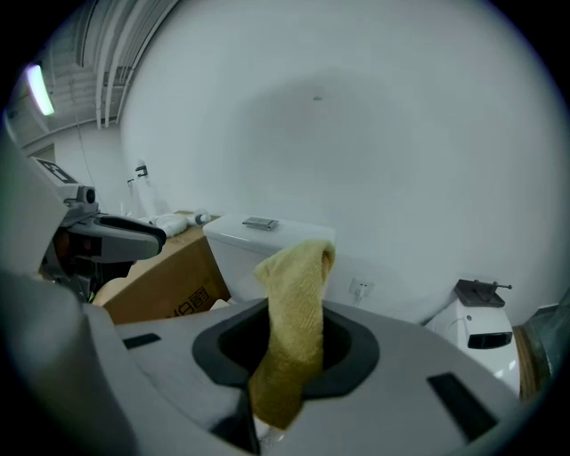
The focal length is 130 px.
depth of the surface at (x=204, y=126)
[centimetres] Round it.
Estimated at 47cm.
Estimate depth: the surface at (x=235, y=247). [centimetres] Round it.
About 32cm.
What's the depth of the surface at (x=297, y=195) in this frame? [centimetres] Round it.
The depth is 43cm.
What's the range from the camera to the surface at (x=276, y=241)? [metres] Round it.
Approximately 0.27m.
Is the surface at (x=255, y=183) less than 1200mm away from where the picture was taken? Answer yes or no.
yes
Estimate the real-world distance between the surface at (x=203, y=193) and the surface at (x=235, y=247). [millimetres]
Roughly 516mm.
